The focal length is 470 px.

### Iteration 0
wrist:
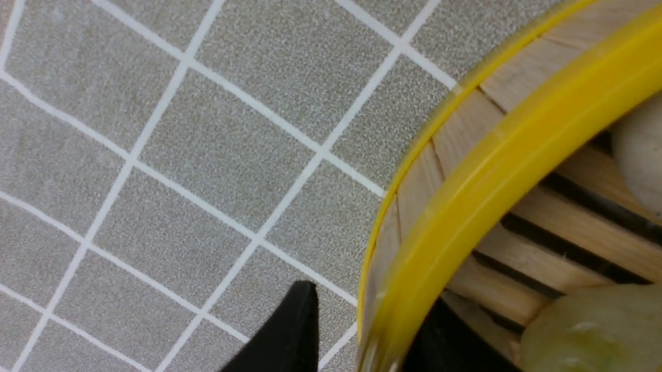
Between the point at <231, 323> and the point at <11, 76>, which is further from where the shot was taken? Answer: The point at <231, 323>.
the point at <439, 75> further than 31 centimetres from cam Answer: No.
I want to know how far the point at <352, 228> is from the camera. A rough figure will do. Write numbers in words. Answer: Sixteen centimetres.
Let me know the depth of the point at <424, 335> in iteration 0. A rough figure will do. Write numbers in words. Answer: Nine centimetres.

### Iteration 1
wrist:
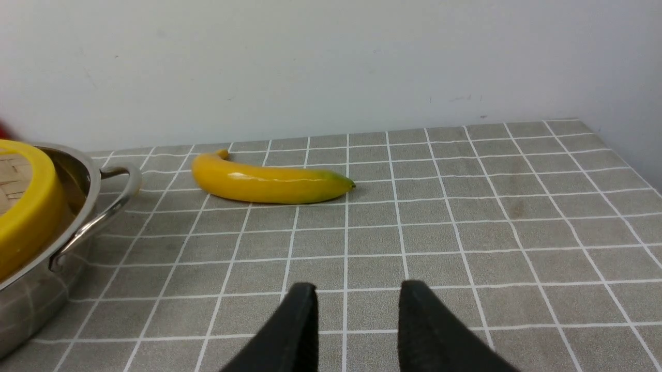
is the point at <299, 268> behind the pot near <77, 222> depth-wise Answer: Yes.
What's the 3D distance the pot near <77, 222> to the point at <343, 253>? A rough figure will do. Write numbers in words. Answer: Twenty centimetres.
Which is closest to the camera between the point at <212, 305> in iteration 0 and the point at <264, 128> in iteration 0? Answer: The point at <264, 128> in iteration 0.
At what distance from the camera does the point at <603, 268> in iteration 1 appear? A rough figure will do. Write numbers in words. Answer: Thirty-five centimetres.
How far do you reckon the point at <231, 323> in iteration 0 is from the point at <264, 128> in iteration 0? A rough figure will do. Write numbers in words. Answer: Eight centimetres.
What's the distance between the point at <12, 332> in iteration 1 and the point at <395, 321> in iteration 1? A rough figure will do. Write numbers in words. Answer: Twenty-five centimetres.
